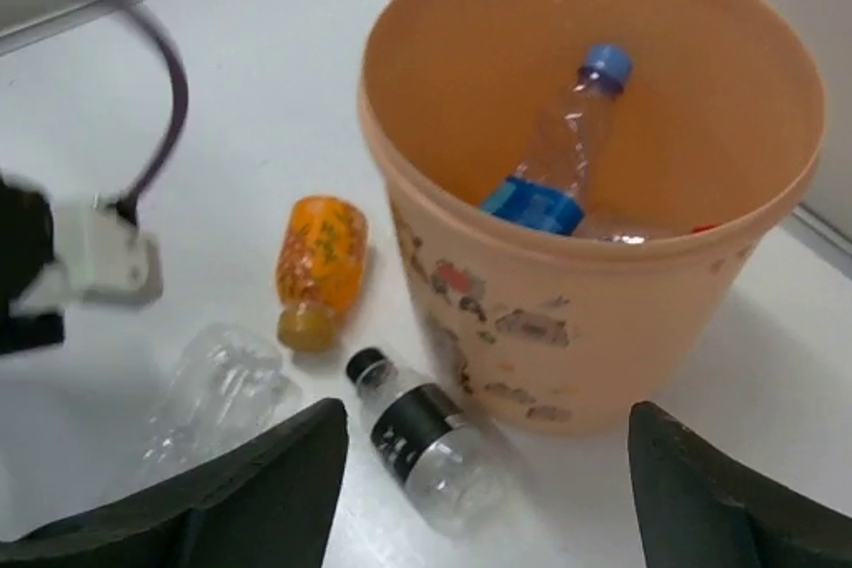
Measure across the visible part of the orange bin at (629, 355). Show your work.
True span ≈ 22.8 cm
Edges: (377, 23), (731, 286)
Span in the image = √((731 − 377)² + (286 − 23)²) = 441 px
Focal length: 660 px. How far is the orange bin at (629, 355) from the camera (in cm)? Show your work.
Distance from the camera = focal length × true span / span in the image = 660 × 22.8 / 441 = 34.1 cm
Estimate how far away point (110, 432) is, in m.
0.47
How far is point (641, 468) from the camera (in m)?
0.13
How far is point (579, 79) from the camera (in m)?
0.43
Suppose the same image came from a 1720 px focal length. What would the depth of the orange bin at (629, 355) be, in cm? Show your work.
Distance from the camera = focal length × true span / span in the image = 1720 × 22.8 / 441 = 88.9 cm
